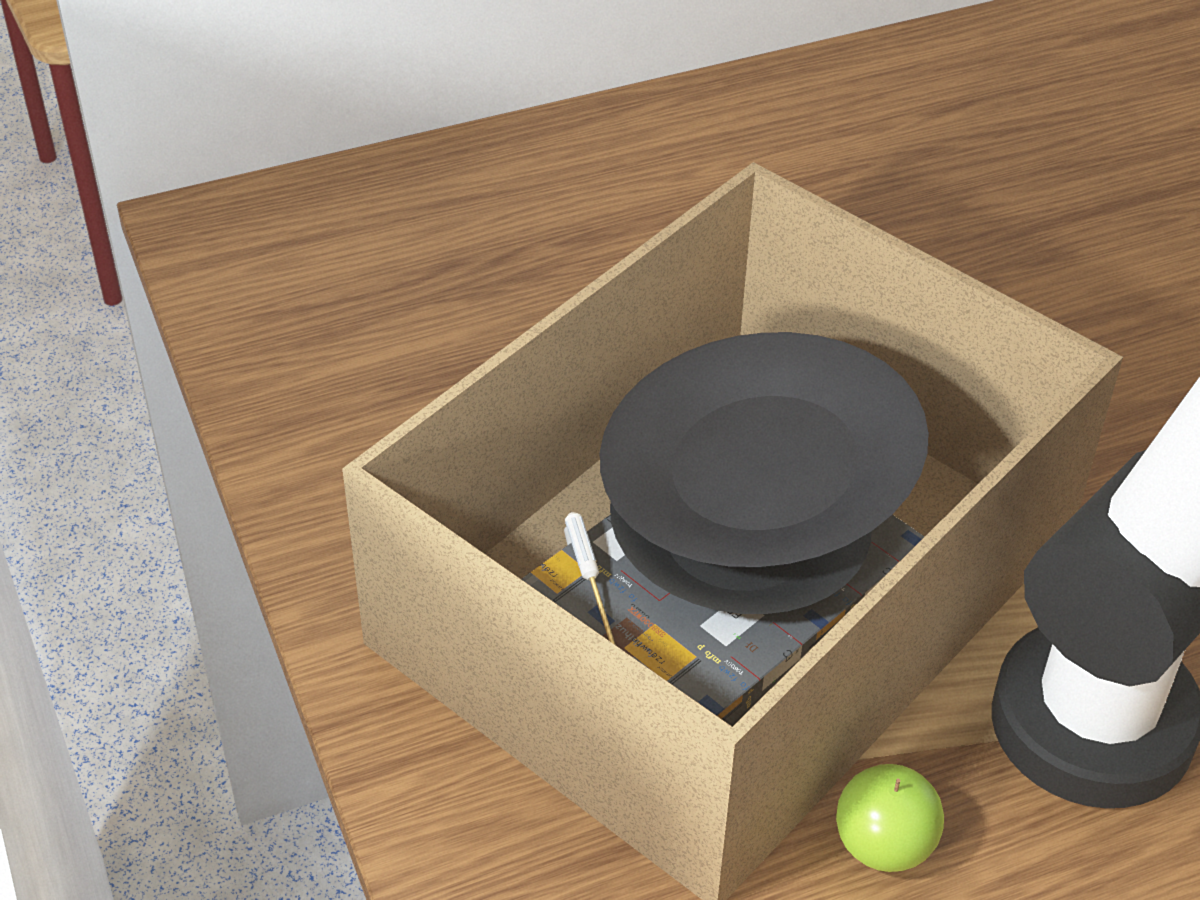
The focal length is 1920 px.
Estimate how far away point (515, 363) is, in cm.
123.1
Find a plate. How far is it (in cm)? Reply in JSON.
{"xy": [763, 449], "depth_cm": 125.9}
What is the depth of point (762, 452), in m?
1.257
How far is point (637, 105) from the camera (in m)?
1.690
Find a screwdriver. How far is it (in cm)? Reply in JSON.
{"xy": [586, 560], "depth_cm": 121.0}
